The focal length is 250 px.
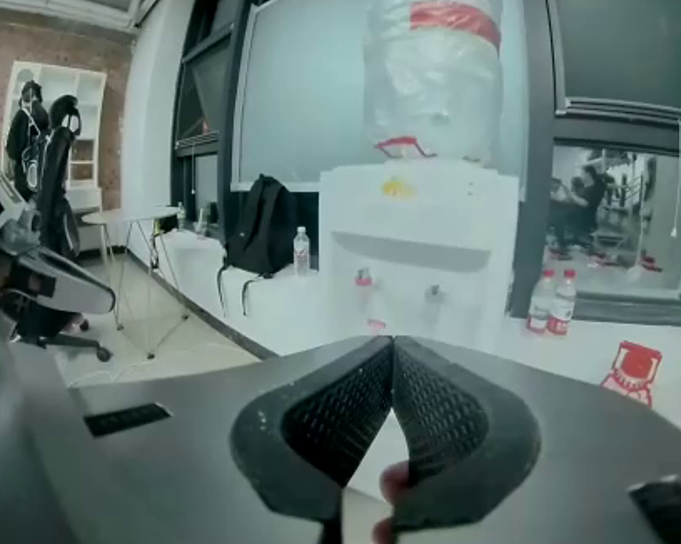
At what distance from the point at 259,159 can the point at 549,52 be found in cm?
150.7

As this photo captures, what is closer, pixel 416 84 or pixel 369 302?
pixel 416 84

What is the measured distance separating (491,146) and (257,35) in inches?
68.68

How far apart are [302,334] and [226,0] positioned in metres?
2.71

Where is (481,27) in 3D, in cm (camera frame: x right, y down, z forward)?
(20.1, -36.5, 22.7)

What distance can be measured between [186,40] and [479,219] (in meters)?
2.87

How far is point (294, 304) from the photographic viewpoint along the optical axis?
975 millimetres

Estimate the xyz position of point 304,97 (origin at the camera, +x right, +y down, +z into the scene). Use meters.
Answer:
(-0.218, -0.866, 1.100)

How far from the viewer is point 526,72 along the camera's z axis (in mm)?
519

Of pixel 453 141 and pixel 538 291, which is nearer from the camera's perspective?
pixel 453 141

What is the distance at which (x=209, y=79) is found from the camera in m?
1.53

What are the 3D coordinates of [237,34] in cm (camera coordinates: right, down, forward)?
(-76.6, -146.9, 117.9)

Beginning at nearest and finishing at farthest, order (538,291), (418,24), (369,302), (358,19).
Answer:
1. (418,24)
2. (369,302)
3. (538,291)
4. (358,19)

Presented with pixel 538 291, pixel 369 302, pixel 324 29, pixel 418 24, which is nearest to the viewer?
pixel 418 24

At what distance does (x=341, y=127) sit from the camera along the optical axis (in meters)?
1.03

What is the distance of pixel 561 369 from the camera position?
1.650 ft

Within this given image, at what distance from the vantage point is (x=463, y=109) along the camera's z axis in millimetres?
284

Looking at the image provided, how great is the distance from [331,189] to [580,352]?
2.602 feet

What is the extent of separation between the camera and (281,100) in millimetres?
1195

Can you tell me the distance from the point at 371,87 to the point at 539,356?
781mm

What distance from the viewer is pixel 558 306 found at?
0.56 m

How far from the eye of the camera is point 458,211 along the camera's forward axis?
0.927 feet

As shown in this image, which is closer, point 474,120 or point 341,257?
point 474,120
